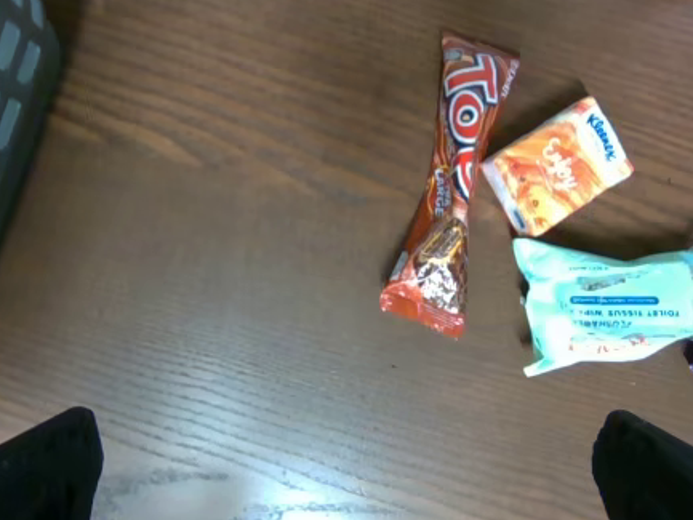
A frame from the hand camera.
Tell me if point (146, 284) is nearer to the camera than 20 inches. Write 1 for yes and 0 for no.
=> 1
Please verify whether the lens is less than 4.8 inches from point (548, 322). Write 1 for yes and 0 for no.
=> 0
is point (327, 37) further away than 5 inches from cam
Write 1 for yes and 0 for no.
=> 1
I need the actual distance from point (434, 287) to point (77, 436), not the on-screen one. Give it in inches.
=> The vector from point (434, 287) to point (77, 436) has a length of 9.0 inches.
